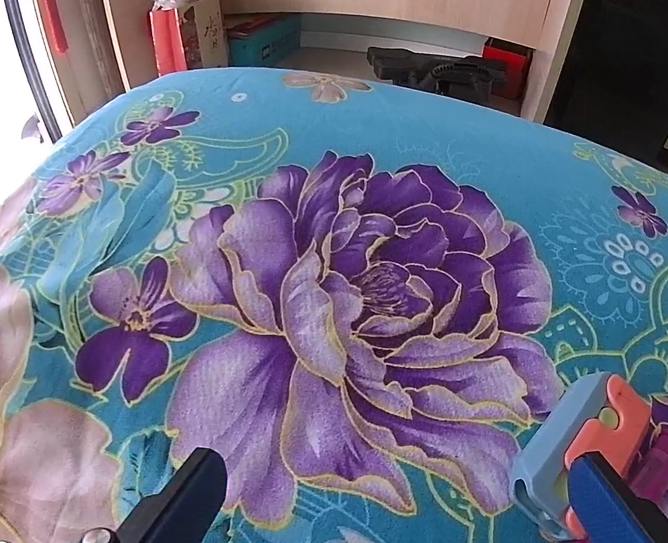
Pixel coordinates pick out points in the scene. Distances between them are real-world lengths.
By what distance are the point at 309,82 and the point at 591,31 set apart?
3.079 ft

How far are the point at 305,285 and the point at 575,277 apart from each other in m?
0.142

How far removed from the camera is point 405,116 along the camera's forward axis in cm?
29.2

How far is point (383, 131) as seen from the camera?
0.279 meters

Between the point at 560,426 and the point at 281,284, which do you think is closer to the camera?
the point at 560,426

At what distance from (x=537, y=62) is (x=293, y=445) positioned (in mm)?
1158

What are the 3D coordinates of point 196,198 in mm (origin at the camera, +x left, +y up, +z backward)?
(84, 46, -239)

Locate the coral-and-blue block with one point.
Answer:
(585, 444)

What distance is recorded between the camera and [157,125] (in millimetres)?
304

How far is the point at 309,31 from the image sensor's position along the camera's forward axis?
1.463 m

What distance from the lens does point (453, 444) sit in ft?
0.474

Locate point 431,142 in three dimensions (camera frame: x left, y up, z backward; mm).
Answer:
(-64, 90, -269)

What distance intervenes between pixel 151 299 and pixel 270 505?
114mm

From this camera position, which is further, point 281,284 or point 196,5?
point 196,5

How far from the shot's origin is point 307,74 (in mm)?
347

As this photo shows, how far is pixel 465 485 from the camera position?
134mm

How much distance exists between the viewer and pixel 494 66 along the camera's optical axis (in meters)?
1.075

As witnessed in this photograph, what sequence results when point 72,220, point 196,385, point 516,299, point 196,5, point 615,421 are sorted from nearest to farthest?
point 615,421 → point 196,385 → point 516,299 → point 72,220 → point 196,5
